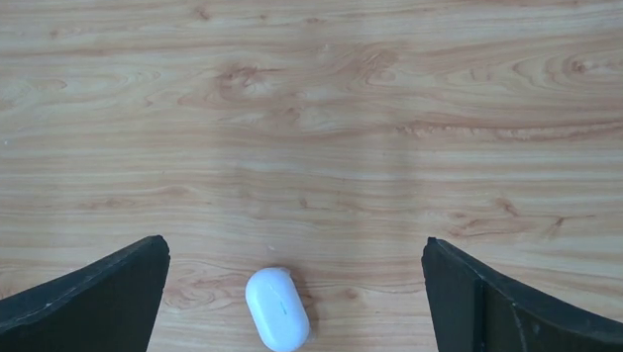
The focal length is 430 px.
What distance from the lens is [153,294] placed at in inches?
5.30

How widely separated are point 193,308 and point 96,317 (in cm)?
27.3

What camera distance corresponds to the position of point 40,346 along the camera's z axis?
7.8 cm

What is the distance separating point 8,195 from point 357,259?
13.01 inches

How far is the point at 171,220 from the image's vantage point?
0.369 meters

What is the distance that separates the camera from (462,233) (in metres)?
0.335

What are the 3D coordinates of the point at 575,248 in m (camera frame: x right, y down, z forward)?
(0.202, 0.056, 0.322)

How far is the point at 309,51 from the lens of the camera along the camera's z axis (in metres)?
0.372

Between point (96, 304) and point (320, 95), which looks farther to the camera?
point (320, 95)

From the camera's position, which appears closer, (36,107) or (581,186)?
(581,186)

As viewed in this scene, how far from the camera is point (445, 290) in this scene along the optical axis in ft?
0.394

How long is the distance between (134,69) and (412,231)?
0.943ft

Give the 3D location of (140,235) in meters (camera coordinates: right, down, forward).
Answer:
(-0.151, 0.053, 0.371)

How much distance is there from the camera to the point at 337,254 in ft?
1.135

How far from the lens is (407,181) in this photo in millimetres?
346

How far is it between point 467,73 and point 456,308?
0.283 meters

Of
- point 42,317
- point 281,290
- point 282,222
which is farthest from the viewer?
point 282,222

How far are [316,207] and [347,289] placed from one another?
0.234ft

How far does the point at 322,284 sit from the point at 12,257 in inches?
11.41

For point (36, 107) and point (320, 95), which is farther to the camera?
point (36, 107)

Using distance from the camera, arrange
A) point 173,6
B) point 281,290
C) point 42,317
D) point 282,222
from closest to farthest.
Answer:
point 42,317 → point 281,290 → point 282,222 → point 173,6

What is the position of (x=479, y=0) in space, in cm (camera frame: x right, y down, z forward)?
(13.9, -14.5, 35.8)

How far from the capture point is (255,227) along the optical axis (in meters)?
0.358
